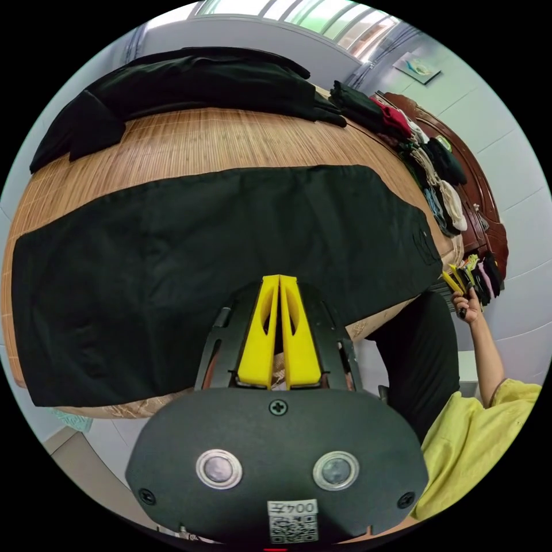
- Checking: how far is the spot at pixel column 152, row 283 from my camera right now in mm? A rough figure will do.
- ~123 millimetres
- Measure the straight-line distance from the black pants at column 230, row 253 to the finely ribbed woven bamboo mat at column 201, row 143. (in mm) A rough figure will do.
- ~208 millimetres
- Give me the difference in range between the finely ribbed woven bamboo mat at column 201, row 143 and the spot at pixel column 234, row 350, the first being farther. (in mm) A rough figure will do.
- ~117 millimetres
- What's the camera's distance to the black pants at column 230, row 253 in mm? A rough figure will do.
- ~159 millimetres
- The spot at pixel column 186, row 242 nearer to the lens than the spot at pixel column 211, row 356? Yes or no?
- no
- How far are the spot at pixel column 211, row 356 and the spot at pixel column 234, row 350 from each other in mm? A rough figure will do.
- ~12 millimetres
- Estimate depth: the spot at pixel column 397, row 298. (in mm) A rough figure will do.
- ~232 millimetres
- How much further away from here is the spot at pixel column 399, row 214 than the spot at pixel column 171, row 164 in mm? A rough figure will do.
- ~163 millimetres
